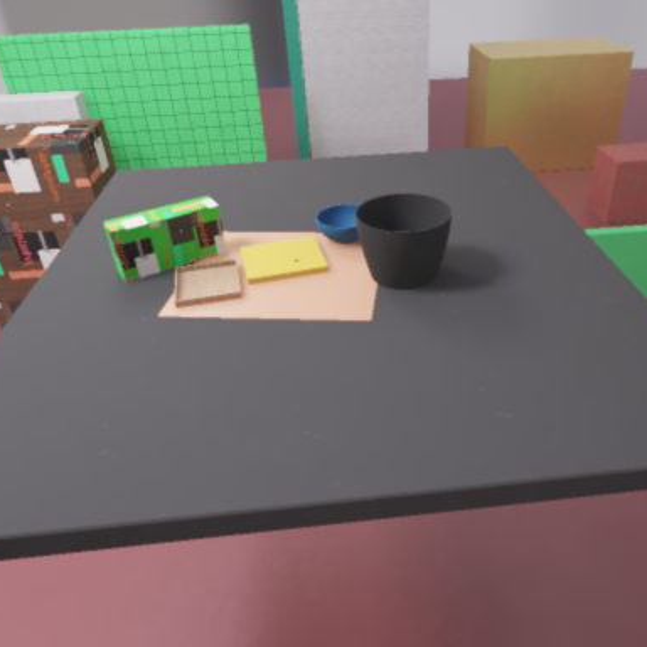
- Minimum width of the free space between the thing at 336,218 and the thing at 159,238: 12.8cm
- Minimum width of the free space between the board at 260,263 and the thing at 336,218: 1.2cm
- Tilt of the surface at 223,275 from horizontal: 1 degree
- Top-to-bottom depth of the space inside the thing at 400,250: 8.3cm
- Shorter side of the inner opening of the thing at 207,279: 7.5cm
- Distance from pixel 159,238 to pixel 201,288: 9.3cm
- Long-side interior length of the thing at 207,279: 8.6cm
